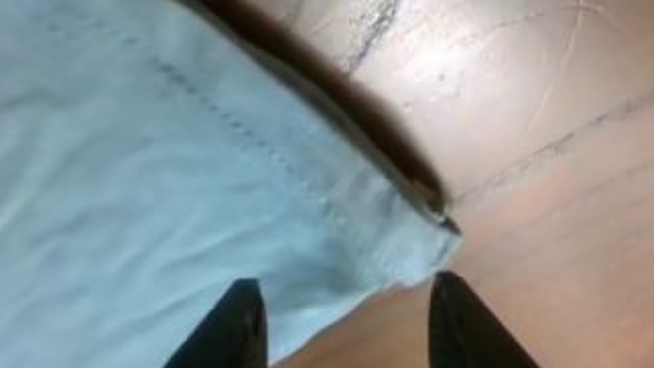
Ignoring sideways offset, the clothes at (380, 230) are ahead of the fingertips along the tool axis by 53 millimeters.
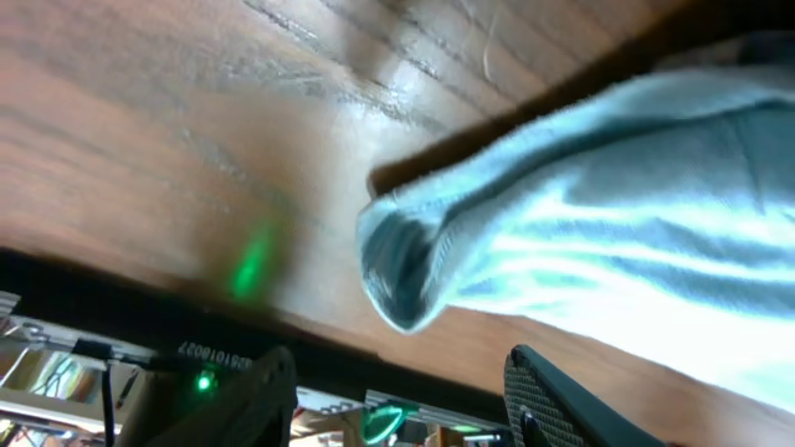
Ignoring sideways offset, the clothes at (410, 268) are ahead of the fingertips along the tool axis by 38 millimeters.
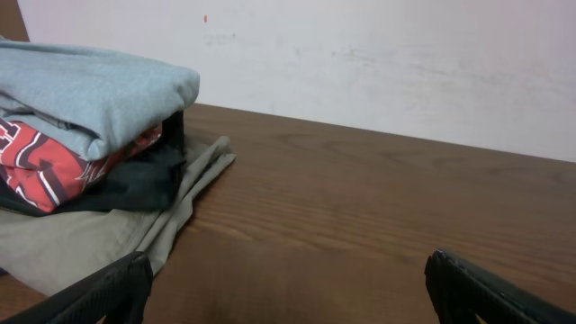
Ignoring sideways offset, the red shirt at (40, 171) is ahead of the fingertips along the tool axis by 128 millimeters.
